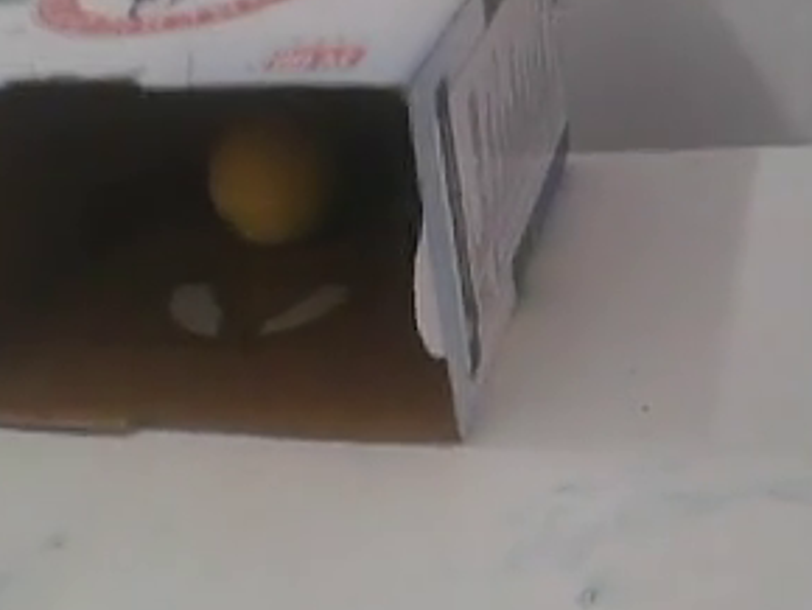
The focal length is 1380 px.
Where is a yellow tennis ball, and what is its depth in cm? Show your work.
Position in the image: (270, 166)
Edge pixels: (211, 181), (331, 181)
Apparent size = 331 - 211 = 120 px
Physical size ≈ 5.6 cm
Distance = focal length × physical size / apparent size = 1380 × 5.6 / 120 = 64.4 cm
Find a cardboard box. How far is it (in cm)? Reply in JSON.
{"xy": [9, 144], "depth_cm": 61.9}
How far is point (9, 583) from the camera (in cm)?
47.4
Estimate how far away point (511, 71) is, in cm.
53.0
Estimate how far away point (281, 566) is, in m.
0.454
